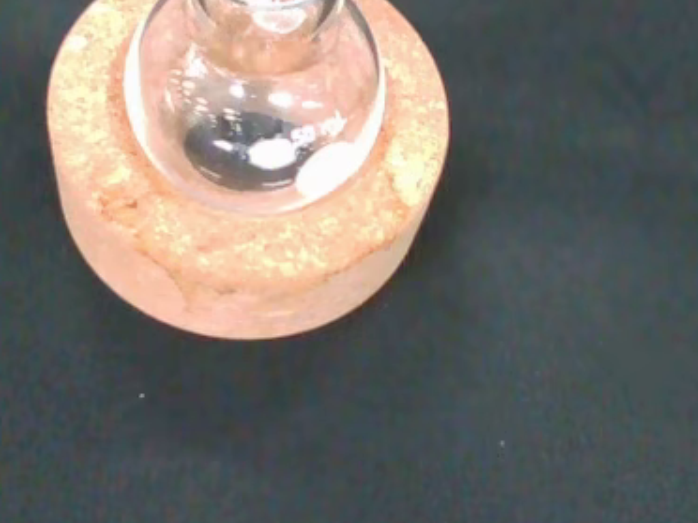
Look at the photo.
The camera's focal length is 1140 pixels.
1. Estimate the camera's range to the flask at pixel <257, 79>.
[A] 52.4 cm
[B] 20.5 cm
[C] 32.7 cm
B
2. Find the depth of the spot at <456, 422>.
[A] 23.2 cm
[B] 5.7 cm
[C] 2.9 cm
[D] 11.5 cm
A
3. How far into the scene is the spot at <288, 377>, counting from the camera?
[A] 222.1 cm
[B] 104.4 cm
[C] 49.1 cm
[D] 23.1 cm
D
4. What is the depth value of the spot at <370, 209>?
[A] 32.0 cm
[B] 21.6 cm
B
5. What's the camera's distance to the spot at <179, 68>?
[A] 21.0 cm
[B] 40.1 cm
A
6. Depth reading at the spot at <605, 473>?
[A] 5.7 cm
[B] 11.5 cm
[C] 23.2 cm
C
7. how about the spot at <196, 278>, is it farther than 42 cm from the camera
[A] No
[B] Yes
A
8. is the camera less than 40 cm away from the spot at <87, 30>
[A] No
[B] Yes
B
